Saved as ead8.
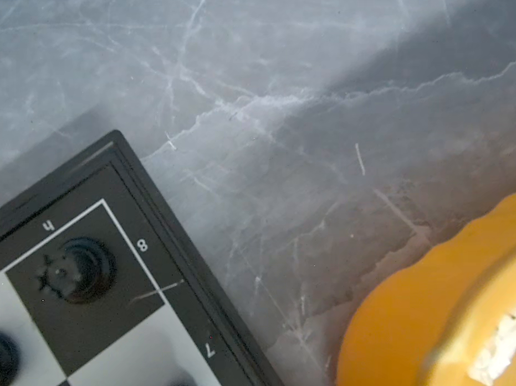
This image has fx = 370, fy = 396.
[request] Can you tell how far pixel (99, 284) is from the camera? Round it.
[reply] 4 inches
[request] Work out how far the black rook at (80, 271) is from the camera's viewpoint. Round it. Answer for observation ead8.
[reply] 3 inches
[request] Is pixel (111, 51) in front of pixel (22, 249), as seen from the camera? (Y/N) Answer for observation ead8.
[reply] N
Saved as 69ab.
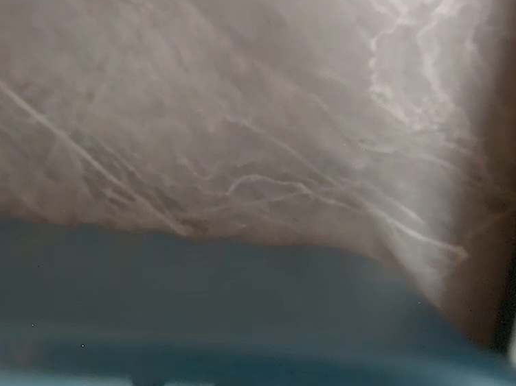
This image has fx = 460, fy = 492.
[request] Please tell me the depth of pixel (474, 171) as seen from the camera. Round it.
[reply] 4 inches
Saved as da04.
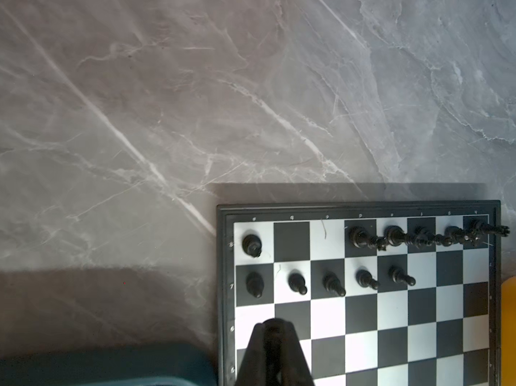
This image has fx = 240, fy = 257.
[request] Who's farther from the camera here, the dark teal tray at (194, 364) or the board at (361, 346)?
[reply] the board
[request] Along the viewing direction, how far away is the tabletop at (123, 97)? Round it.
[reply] 9 inches
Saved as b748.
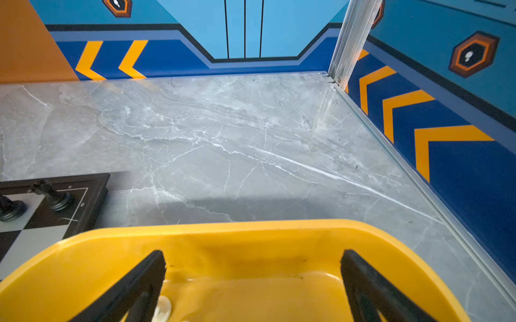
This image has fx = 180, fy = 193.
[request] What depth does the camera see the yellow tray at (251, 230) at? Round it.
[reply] 5 inches
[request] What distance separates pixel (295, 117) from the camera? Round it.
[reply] 12 inches
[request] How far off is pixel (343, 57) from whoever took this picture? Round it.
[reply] 17 inches
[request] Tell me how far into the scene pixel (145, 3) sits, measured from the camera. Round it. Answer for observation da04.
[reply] 9 inches
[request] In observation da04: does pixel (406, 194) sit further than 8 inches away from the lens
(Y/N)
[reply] Y
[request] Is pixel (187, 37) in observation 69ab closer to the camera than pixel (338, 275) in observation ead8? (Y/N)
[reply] Y
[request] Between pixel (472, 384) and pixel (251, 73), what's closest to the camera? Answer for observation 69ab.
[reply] pixel (472, 384)
